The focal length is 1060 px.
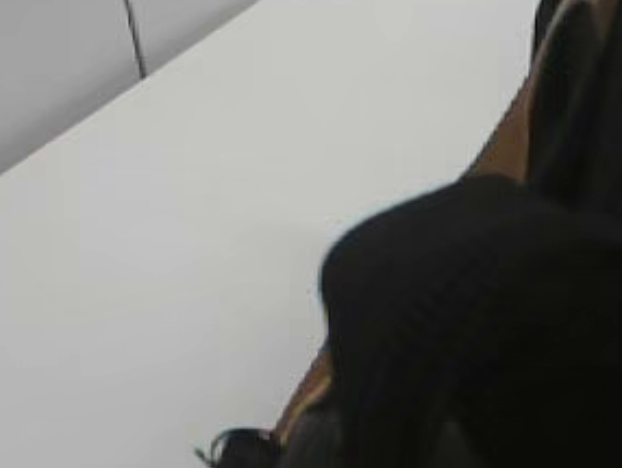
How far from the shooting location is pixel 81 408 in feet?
1.416

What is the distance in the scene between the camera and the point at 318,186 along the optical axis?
541 mm

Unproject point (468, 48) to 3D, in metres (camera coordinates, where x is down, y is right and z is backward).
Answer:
(-0.112, 0.096, -0.641)

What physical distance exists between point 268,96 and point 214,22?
0.258ft

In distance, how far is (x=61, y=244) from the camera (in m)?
0.514

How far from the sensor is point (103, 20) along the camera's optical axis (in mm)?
579

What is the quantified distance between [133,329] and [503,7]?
0.346 m

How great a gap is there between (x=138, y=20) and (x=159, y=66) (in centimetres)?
3.5

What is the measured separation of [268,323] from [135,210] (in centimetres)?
10.8

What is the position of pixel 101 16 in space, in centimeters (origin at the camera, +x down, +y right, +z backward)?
(-11.7, -11.2, -57.7)

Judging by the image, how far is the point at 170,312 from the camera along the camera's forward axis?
472 mm

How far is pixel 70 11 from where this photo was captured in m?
0.558

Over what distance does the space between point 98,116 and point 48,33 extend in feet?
0.201

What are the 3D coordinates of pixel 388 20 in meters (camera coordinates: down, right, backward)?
(-0.135, 0.049, -0.670)

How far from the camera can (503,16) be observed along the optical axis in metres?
0.670

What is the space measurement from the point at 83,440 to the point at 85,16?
0.247 m

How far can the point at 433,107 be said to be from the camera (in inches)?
23.35

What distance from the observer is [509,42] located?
0.644 meters
